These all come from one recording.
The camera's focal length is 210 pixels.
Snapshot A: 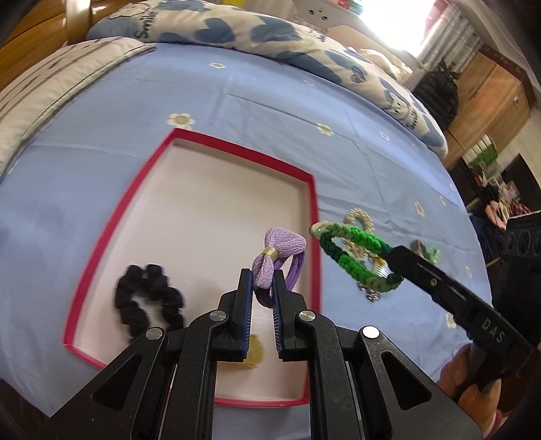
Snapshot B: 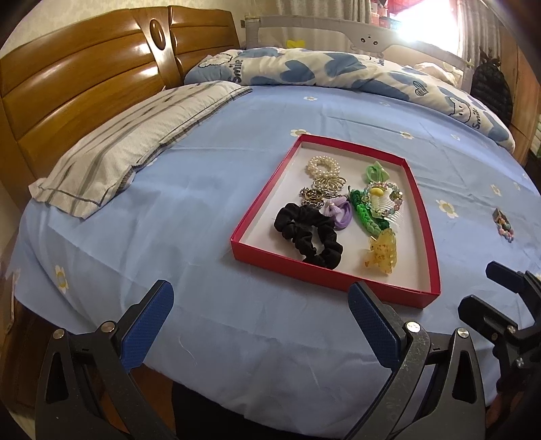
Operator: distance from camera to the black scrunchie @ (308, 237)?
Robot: 191 mm
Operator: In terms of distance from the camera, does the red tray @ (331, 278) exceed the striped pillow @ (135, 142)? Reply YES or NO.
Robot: NO
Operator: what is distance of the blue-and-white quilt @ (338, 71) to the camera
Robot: 697 mm
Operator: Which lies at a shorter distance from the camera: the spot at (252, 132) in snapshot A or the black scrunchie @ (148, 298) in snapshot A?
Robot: the black scrunchie @ (148, 298) in snapshot A
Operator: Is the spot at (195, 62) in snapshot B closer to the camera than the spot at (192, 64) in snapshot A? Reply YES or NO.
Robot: NO
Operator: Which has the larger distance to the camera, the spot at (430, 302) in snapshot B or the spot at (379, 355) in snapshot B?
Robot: the spot at (430, 302) in snapshot B
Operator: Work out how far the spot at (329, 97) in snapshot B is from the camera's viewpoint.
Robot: 643 mm
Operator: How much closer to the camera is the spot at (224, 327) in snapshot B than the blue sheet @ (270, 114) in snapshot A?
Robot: 228 mm
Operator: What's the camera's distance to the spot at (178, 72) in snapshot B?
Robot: 819 mm
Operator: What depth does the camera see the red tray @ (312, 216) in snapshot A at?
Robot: 261 mm
